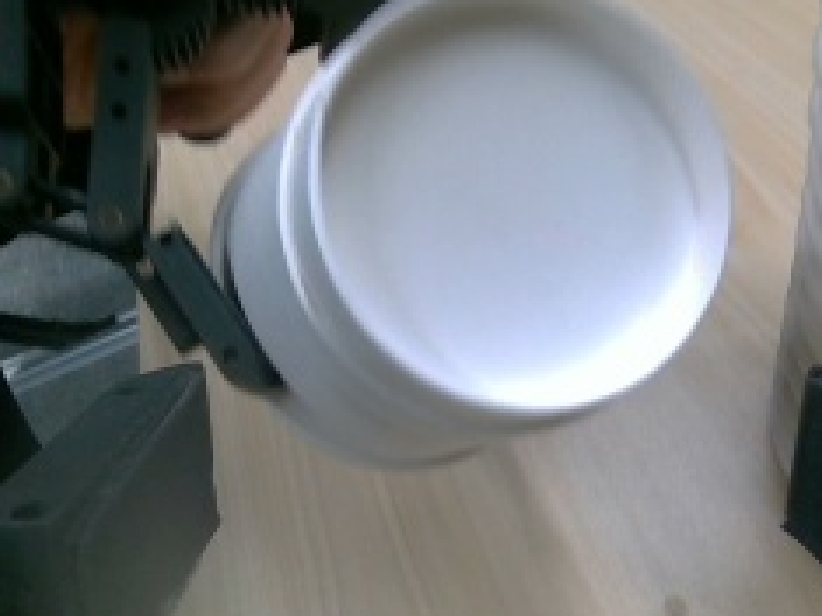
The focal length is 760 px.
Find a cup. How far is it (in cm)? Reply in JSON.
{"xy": [473, 222], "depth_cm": 10.5}
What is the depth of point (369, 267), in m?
0.10
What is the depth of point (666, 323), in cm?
10.6
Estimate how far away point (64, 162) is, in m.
0.16
